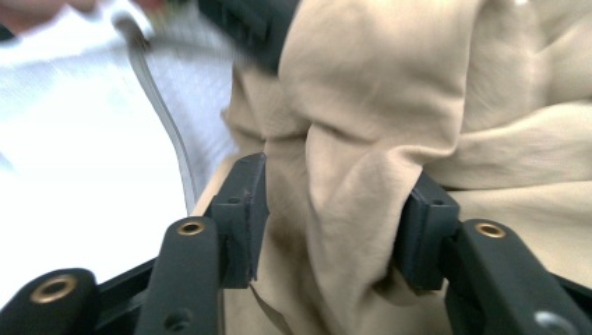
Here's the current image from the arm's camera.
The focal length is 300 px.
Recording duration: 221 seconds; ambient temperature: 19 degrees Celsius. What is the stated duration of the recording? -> The stated duration of the recording is 221 seconds.
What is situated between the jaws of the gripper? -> Folded tan fabric.
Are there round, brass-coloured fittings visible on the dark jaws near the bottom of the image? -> Yes, there are.
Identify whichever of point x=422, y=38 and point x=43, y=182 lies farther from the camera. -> point x=43, y=182
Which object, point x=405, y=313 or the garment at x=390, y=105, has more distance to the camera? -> the garment at x=390, y=105
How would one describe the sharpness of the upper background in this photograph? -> The upper background appears blurred and out of focus.
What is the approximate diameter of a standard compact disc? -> A standard compact disc is approximately 12 centimetres in diameter.
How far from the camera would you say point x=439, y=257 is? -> 0.076 m
